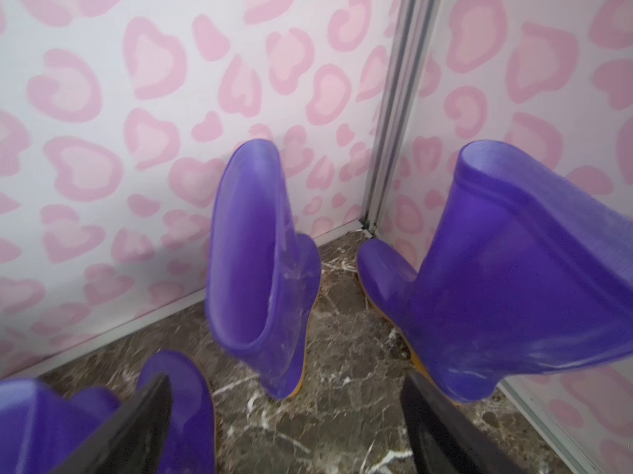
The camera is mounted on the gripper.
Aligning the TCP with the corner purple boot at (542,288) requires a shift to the right.
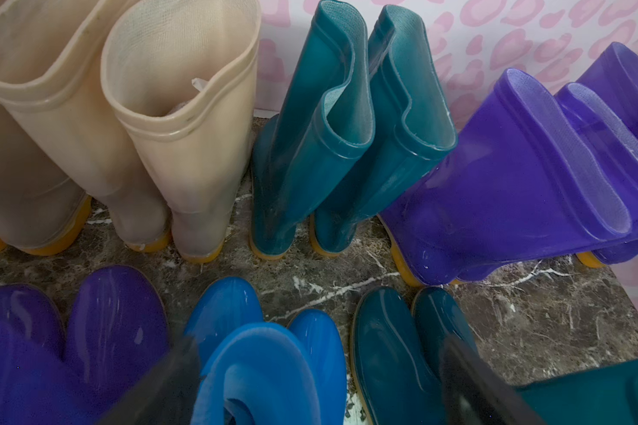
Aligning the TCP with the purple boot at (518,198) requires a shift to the right.
